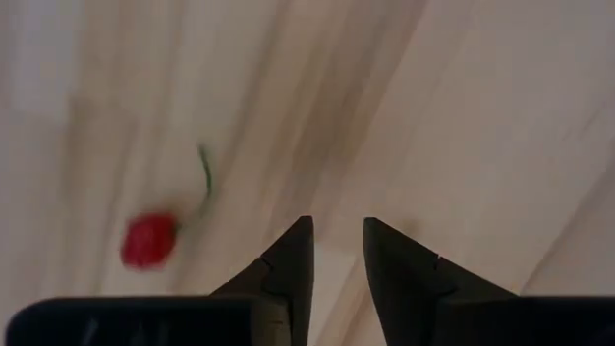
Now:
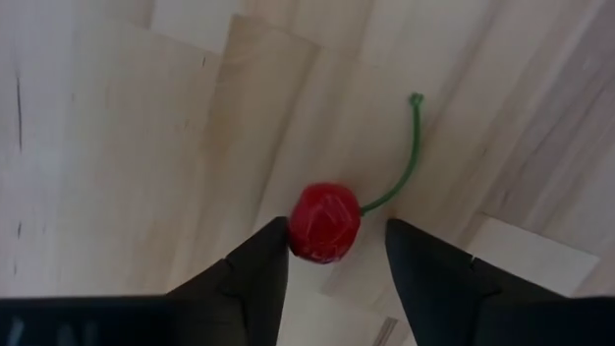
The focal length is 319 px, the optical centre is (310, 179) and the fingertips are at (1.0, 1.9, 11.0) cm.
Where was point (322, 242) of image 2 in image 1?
[147, 256]
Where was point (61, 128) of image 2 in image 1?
out of view
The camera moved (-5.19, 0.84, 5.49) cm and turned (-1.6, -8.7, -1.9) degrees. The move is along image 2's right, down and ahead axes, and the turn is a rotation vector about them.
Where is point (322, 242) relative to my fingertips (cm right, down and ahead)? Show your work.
Match in image 1: (147, 256)
Lens distortion: small
With the camera's turn undone = (147, 256) rotated by (1.6, 8.7, 1.9) degrees = (203, 238)
Disparity in x = 203 - 322 = -119 px
Pixels from centre = 203 - 310 = -107 px
Depth = (focal length * move right - pixels from centre * move ahead) / disparity = (319 * (-5.19) - (-107) * 5.49) / (-119) = (-1655.61 - (-587.43)) / (-119) = -1068.18 / (-119) = 9.0 cm
Right of the camera = (x - centre x) * depth / focal length = (322 - 310) * 9.0 / 319 = 0.3 cm
Down from the camera = (y - centre y) * depth / focal length = (242 - 179) * 9.0 / 319 = 1.8 cm
From the fingertips = (right, down, depth) - fingertips = (0.3, 1.8, 9.0) - (1.0, 1.9, 11.0) = (-0.7, -0.1, -2.0) cm
Between the fingers? yes
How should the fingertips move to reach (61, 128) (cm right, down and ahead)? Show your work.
Match in image 1: out of view, so can't triangulate
Depth: about 10.7 cm
Right of the camera = (x - centre x) * depth / focal length = (61 - 310) * 10.7 / 319 = -8.4 cm
Down from the camera = (y - centre y) * depth / focal length = (128 - 179) * 10.7 / 319 = -1.7 cm
From the fingertips = (right, down, depth) - fingertips = (-8.4, -1.7, 10.7) - (1.0, 1.9, 11.0) = (-9.4, -3.6, -0.3) cm
Between the fingers? no
